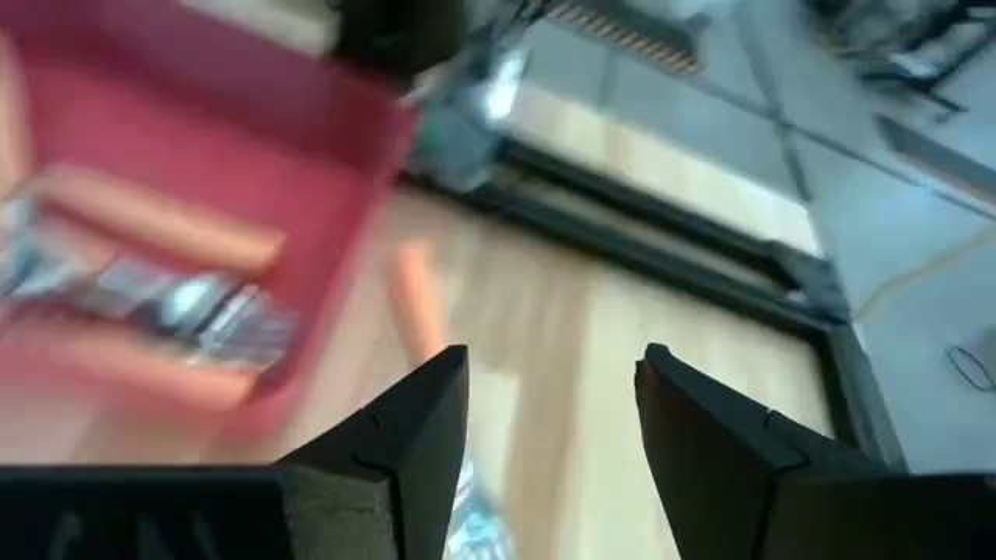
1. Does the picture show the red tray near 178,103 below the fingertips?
No.
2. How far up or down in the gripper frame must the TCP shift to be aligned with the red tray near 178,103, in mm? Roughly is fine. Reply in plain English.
Approximately 51 millimetres up.
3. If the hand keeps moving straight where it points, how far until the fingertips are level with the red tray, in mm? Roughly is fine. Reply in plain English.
Approximately 221 millimetres.
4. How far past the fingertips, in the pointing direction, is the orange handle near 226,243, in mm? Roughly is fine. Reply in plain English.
149 millimetres in the pointing direction.
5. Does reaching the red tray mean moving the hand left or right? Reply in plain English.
Going by the photo, left.
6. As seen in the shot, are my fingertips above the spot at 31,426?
Yes.
